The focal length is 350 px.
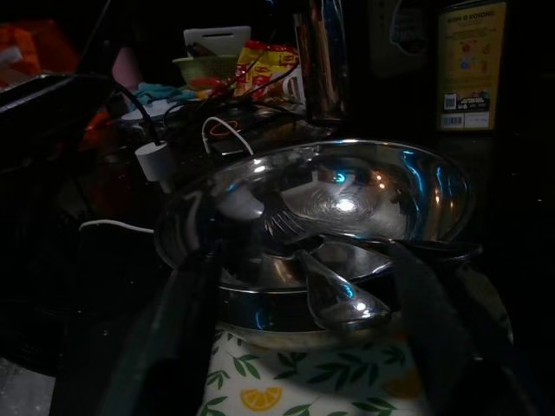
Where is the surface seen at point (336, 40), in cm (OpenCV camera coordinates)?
(6.5, -17.8, 39.2)

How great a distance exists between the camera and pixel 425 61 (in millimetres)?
407

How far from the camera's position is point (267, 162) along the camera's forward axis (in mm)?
252

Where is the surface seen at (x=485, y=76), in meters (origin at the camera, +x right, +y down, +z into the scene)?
(0.232, -0.139, 0.396)

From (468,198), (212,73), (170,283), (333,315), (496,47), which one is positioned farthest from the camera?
(212,73)

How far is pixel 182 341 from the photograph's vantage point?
6.7 centimetres

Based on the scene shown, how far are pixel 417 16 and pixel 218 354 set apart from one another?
0.39 meters

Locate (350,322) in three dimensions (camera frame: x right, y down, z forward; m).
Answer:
(0.022, 0.037, 0.108)

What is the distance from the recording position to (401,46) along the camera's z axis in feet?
1.27

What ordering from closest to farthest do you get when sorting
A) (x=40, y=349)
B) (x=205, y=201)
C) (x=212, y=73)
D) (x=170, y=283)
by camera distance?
(x=170, y=283) < (x=205, y=201) < (x=40, y=349) < (x=212, y=73)

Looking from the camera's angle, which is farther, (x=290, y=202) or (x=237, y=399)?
(x=290, y=202)

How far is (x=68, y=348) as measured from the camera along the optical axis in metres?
0.23

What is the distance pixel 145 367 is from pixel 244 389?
5.05 inches

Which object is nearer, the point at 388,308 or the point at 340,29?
the point at 388,308

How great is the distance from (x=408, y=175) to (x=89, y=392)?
0.22 metres

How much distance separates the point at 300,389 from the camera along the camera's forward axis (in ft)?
0.54

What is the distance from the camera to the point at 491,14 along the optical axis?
370mm

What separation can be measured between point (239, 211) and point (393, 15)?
0.953ft

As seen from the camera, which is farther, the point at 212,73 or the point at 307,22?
the point at 212,73

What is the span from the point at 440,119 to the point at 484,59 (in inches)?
3.10

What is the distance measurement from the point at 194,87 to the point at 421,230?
92.9cm

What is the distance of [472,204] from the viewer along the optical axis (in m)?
0.14

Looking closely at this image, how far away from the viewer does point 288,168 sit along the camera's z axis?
0.25 meters
